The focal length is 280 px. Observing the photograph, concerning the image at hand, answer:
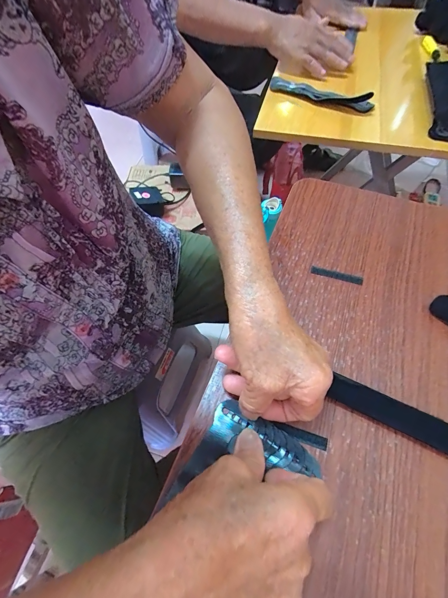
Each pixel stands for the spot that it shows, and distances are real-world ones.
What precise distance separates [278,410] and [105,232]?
0.653 feet

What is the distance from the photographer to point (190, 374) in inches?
30.59

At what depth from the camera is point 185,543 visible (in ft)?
0.433

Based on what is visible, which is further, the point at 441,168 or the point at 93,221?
the point at 441,168

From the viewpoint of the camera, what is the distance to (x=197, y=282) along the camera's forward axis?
46.3 centimetres

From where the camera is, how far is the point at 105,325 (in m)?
0.275

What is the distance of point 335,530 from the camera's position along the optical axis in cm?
20.5

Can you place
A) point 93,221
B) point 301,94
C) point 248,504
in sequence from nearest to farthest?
point 248,504 → point 93,221 → point 301,94

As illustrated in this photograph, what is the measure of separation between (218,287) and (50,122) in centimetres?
31.7

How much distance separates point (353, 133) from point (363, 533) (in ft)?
1.792

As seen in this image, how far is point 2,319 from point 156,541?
7.26 inches

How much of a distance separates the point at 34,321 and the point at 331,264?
0.970ft

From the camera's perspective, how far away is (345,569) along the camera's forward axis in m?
0.194

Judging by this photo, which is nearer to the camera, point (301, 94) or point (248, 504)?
point (248, 504)

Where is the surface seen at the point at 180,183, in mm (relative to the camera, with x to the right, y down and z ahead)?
(-127, -343, 827)

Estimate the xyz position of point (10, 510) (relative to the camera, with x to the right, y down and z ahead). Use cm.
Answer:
(-29.6, 29.4, 38.8)

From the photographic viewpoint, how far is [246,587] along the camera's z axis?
13.5 cm

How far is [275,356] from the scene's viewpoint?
184mm

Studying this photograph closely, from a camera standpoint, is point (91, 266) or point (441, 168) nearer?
point (91, 266)

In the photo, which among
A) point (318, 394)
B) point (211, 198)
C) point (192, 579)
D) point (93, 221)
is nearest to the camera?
point (192, 579)

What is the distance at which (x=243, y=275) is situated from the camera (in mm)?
194

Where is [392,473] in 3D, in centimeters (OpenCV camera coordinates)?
(13.1, 13.6, 21.7)

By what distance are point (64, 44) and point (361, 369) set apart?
32.4 cm
